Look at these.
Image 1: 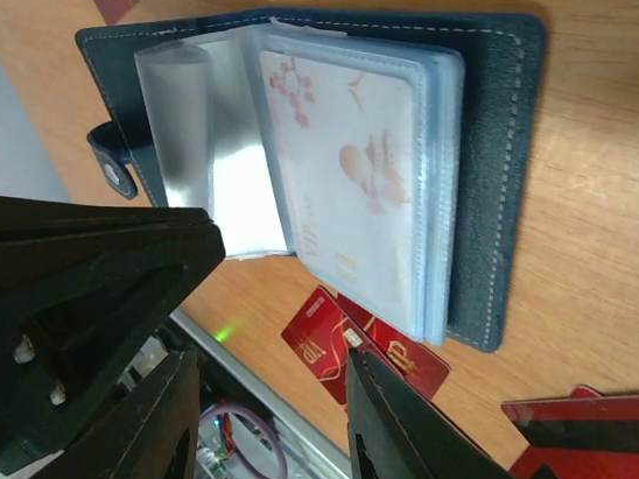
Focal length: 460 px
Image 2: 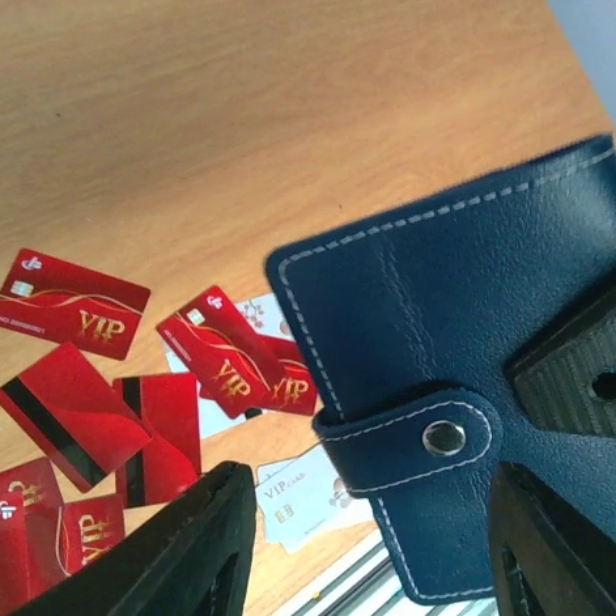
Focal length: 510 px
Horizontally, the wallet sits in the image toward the right.
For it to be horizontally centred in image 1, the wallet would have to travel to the left.
